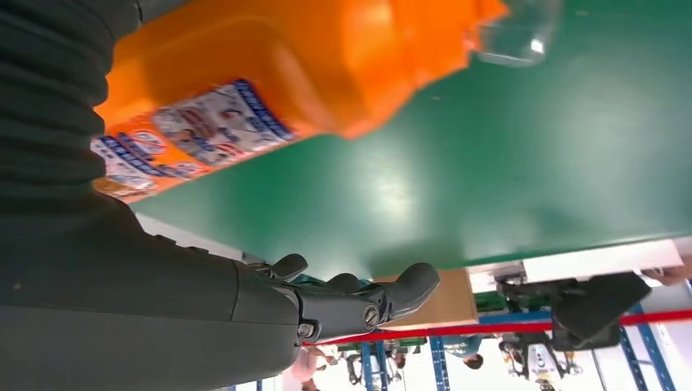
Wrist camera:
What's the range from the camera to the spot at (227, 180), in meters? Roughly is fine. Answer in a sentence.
Relative to the camera, the spot at (227, 180) sits at a depth of 0.36 meters.
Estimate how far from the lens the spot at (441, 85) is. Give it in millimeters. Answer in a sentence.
The spot at (441, 85) lies at roughly 254 millimeters from the camera.
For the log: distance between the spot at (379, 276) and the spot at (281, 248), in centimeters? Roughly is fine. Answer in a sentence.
The 3D distance between the spot at (379, 276) and the spot at (281, 248) comes to 29 centimeters.
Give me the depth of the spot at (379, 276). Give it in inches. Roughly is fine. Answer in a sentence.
The spot at (379, 276) sits 31 inches from the camera.
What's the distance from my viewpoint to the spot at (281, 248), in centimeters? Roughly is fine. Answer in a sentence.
Relative to the camera, the spot at (281, 248) sits at a depth of 58 centimeters.
